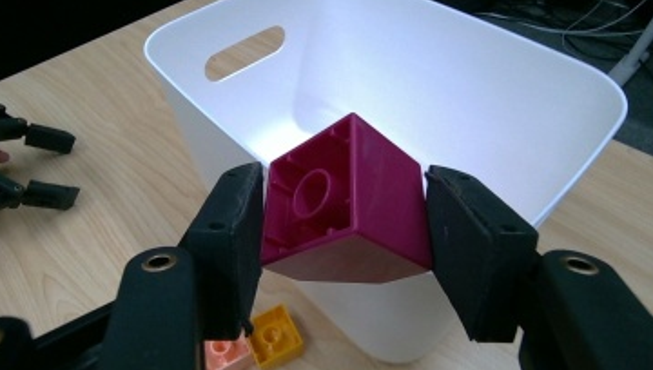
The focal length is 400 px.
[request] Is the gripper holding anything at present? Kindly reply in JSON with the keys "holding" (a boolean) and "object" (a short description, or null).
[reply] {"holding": true, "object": "magenta toy brick"}
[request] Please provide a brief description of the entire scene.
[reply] A black two-fingered gripper holds a magenta toy brick in front of a white plastic bin with a cut-out handle. The bin stands on a light wood-grained surface, where a peach brick and a yellow-orange brick lie side by side. Parts of another black gripper are visible at the left edge, and some cables can be seen in the dark background at the upper right.
[request] Which sits closer to the camera, the yellow brick at [276, 336] or point [461, 138], in this frame? Tell me briefly.
[reply] The yellow brick at [276, 336] is closest.
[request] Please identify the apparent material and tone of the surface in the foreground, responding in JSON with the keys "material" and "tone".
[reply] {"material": "wood or wood-effect", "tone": "light"}
[request] Which is closer: point [506, 311], the peach brick at [229, 356]? Tell me briefly.
[reply] Point [506, 311] is closer.
